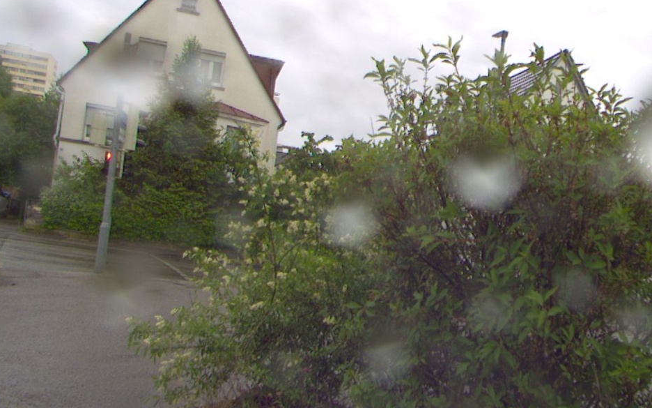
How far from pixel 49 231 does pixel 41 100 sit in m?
11.3

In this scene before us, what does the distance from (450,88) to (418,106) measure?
143 mm

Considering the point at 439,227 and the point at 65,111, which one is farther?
the point at 65,111

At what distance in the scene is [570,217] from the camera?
204 centimetres

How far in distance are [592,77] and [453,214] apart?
63 centimetres

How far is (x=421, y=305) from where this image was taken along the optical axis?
2.43 m

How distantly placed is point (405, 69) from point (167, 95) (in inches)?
957

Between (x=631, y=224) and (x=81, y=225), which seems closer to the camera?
(x=631, y=224)

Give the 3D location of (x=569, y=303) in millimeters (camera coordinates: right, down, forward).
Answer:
(820, 321, 2221)

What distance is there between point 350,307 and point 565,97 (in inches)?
57.4

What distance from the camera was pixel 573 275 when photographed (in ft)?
7.01

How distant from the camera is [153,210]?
994 inches

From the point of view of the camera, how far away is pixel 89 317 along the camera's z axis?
7.87 metres

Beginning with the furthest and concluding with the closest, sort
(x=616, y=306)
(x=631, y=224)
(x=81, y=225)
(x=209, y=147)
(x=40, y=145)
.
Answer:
(x=40, y=145) → (x=209, y=147) → (x=81, y=225) → (x=616, y=306) → (x=631, y=224)

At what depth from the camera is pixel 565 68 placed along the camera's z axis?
2224 millimetres

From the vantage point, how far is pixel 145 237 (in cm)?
2523

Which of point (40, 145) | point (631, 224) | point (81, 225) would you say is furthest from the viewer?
point (40, 145)

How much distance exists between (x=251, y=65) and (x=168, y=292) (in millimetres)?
19134

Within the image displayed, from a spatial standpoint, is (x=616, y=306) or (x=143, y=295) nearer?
(x=616, y=306)

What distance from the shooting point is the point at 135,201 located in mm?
25240

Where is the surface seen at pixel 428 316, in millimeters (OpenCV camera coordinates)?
(453, 475, 2955)

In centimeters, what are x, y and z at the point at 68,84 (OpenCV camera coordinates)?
(-965, -432, 2787)

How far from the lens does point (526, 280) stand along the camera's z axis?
2.08 m
